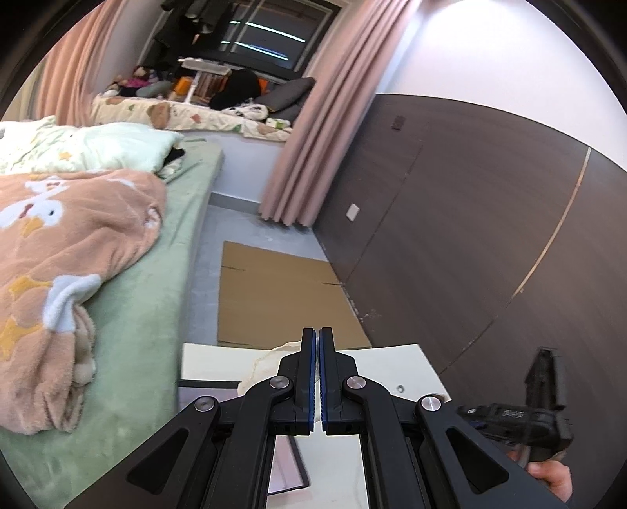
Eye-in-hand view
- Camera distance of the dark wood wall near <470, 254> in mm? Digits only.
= 709
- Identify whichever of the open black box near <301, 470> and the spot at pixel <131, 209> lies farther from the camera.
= spot at pixel <131, 209>
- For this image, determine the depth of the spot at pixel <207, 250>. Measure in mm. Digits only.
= 1159
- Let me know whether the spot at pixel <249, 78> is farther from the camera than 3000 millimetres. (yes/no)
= No
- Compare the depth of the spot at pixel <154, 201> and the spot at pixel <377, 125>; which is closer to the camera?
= spot at pixel <154, 201>
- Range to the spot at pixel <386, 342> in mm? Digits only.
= 1003
